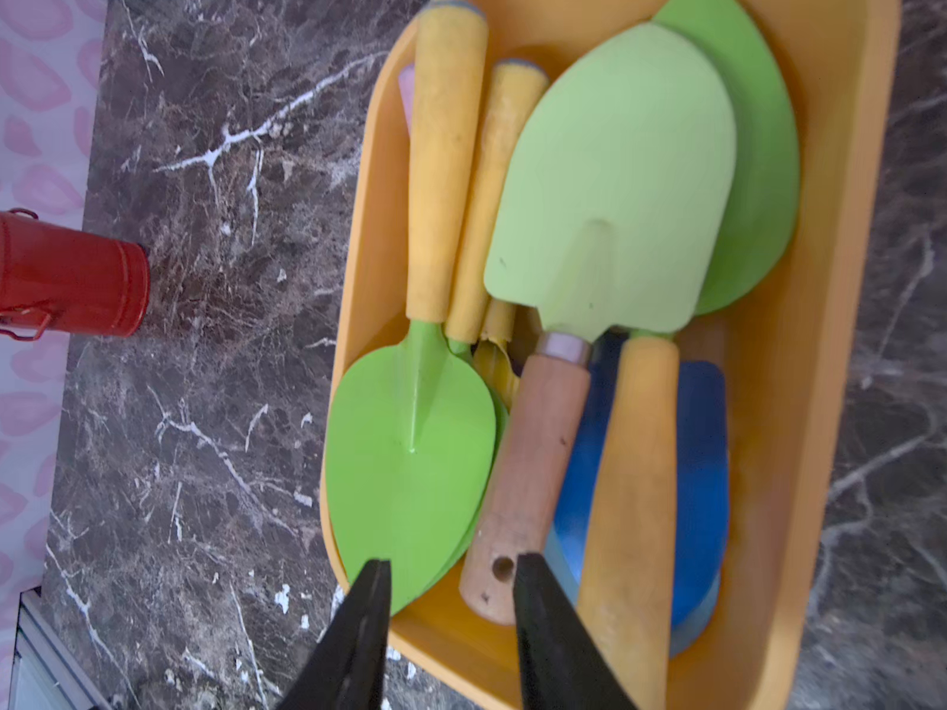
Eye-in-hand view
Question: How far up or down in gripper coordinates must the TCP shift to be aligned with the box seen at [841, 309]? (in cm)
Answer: up: 5.4

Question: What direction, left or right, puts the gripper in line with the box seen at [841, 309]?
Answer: right

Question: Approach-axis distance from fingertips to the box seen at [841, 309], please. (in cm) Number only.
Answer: 2.9

